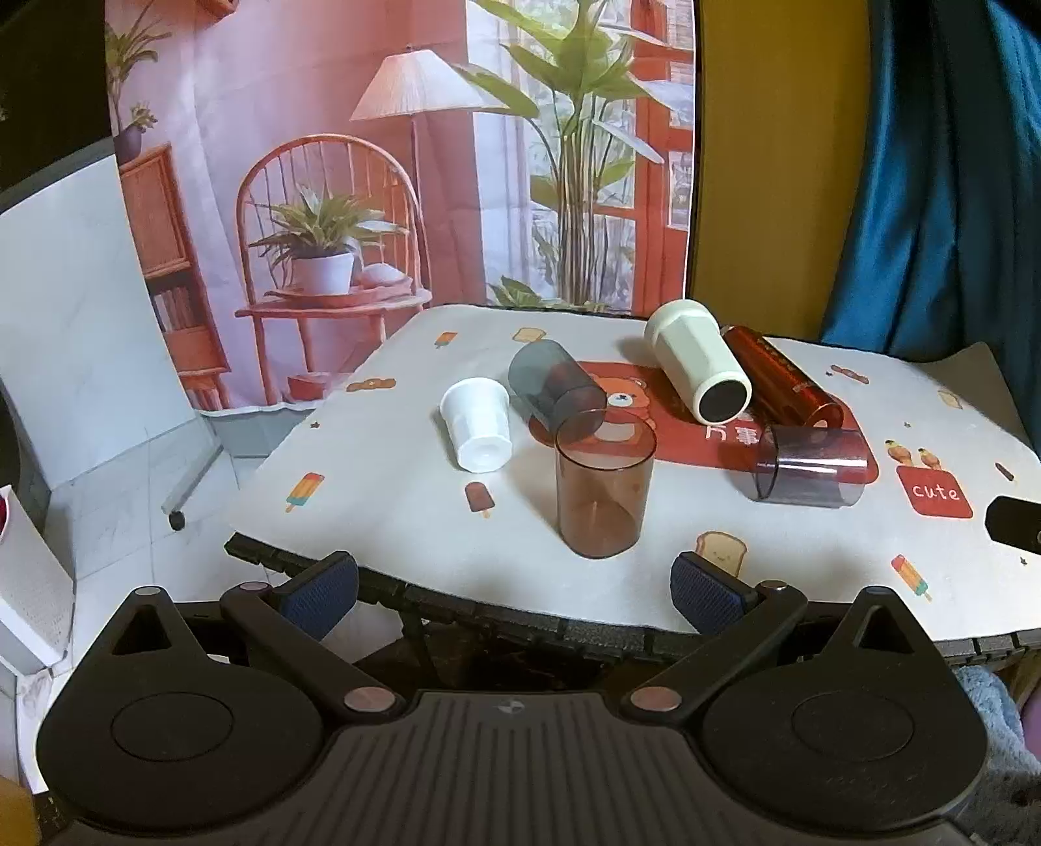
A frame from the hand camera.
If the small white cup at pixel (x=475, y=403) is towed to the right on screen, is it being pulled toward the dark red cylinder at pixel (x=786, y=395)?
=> Yes
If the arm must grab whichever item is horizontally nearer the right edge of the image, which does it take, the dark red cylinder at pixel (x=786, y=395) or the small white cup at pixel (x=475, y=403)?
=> The dark red cylinder
